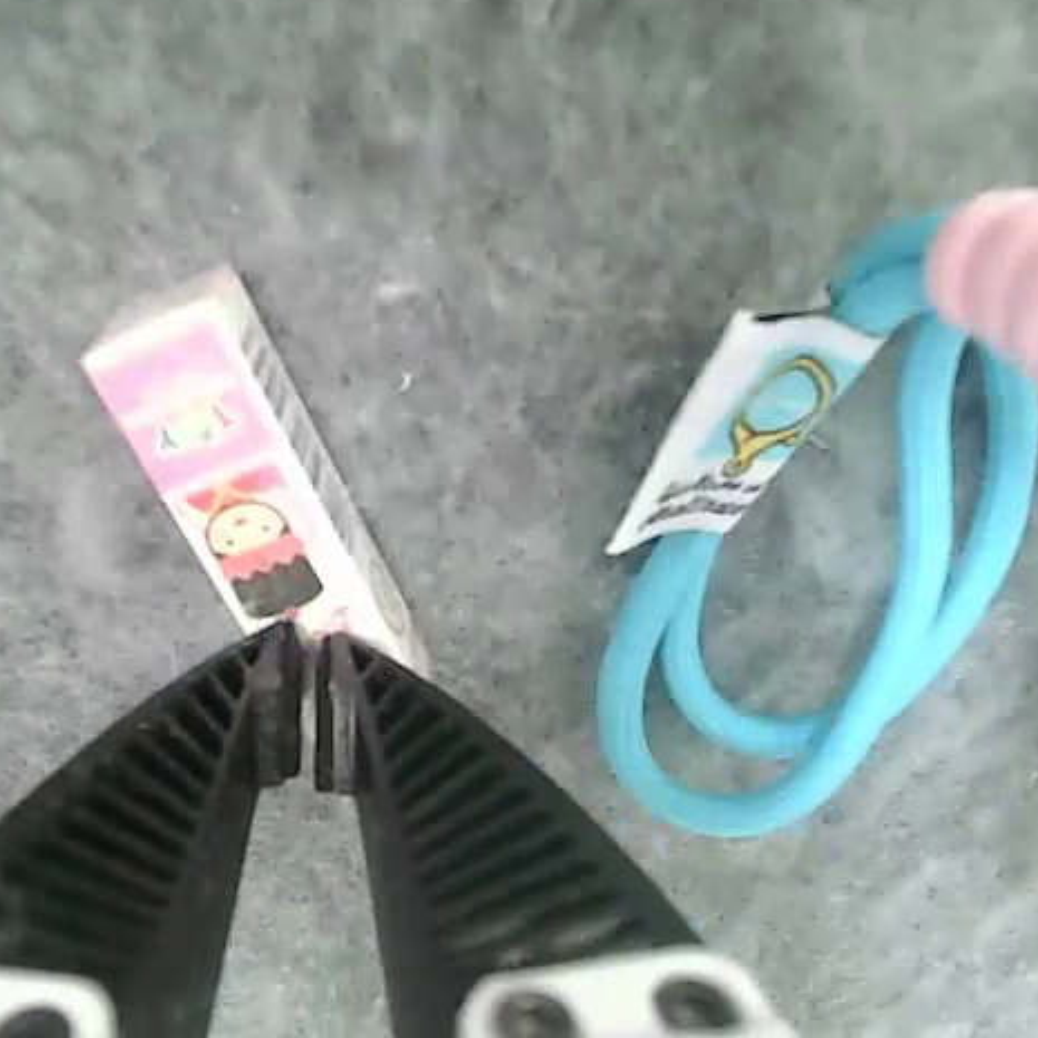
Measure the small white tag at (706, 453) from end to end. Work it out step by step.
Physical span: about 3.6 cm
Opposite edges: (630, 547), (821, 314)
Apparent span = sqrt((821 - 630)^2 + (547 - 314)^2) = 301 px
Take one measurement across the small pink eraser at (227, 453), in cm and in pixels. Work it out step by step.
Physical span: about 4.3 cm
Opposite edges: (151, 303), (321, 635)
Apparent span = sqrt((321 - 151)^2 + (635 - 303)^2) = 373 px
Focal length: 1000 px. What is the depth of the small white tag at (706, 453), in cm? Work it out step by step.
Distance from the camera = focal length * physical span / apparent span = 1000 * 3.6 / 301 = 12.0 cm
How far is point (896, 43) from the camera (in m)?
0.11
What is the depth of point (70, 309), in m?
0.11
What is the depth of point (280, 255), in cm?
11.2
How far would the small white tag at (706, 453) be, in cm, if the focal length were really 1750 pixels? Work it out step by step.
Distance from the camera = focal length * physical span / apparent span = 1750 * 3.6 / 301 = 20.9 cm
